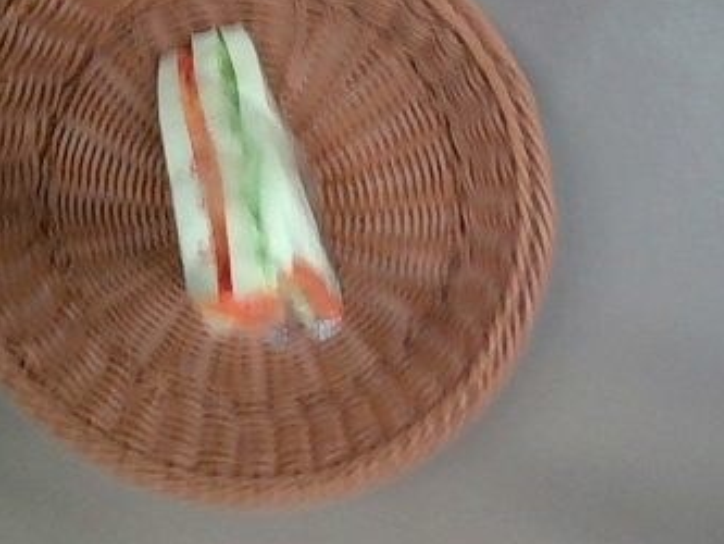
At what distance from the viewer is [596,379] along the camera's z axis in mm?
468

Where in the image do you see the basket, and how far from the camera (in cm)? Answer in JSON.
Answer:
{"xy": [20, 270], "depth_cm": 42.7}

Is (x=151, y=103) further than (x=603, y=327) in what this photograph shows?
No

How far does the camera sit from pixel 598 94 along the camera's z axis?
1.399 feet

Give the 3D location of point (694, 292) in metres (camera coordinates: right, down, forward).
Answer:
(0.178, 0.011, 0.453)

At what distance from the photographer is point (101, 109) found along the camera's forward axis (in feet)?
1.377

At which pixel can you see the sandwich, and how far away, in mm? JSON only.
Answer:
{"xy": [240, 188], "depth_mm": 342}

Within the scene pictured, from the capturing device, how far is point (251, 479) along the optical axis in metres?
0.434

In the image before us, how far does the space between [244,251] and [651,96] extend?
23.0 cm

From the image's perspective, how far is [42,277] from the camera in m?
0.435

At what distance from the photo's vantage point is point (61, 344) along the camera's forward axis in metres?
0.437

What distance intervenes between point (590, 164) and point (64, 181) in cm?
27.0

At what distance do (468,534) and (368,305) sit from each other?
0.157 metres

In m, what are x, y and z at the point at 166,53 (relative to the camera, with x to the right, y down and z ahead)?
(-0.096, -0.107, 0.412)

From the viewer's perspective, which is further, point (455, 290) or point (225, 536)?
point (225, 536)

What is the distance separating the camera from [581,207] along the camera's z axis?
44.2 cm

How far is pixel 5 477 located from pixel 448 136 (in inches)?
12.74

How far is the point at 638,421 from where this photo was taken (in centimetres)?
47.3
